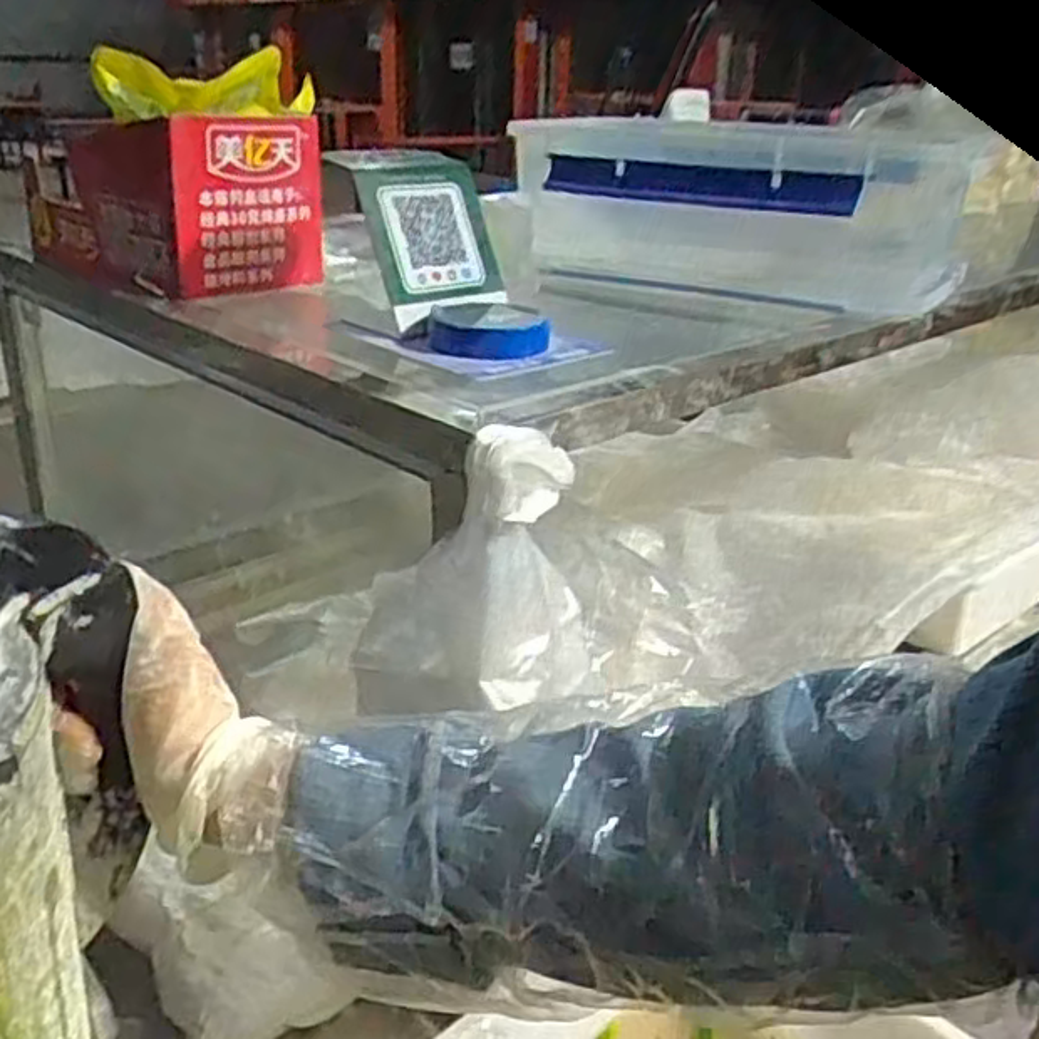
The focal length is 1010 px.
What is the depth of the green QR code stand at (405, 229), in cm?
70.5
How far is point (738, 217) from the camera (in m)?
0.75
